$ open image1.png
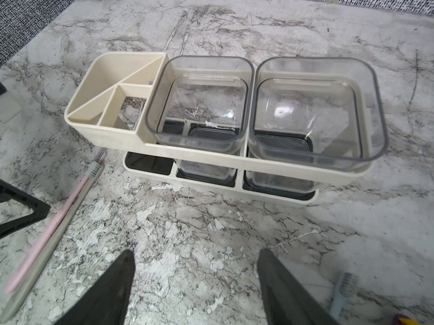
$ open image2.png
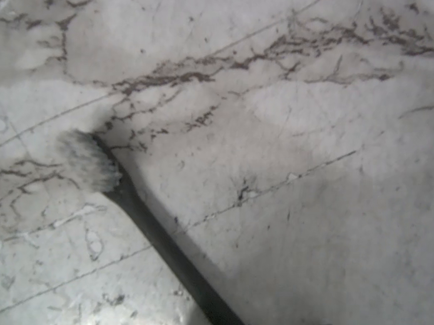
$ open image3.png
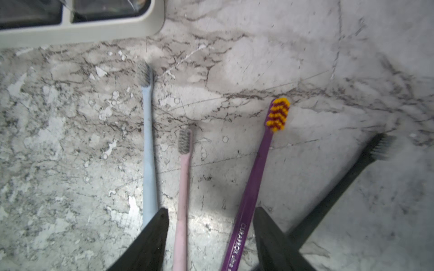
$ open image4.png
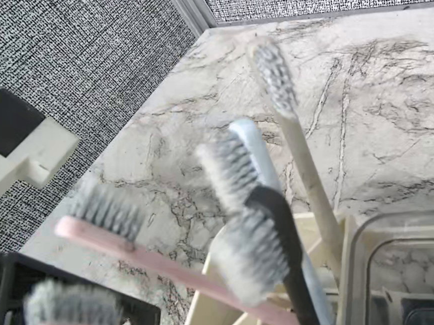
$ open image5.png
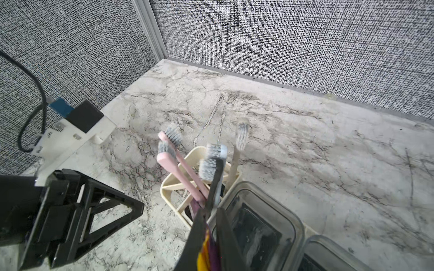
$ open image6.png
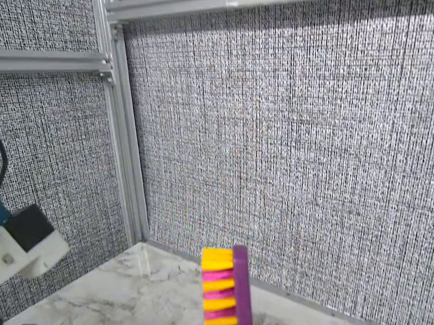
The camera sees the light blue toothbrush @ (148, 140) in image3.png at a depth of 13 cm.
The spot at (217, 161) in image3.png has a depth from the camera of 13 cm.
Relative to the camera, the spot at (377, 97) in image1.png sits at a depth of 13 cm.
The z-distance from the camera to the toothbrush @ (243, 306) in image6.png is 8 cm.
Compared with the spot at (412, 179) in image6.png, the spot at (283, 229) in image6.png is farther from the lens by 15 cm.
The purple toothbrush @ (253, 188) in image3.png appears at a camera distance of 12 cm.
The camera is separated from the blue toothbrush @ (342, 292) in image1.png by 18 cm.
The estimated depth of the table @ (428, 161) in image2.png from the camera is 8 cm.
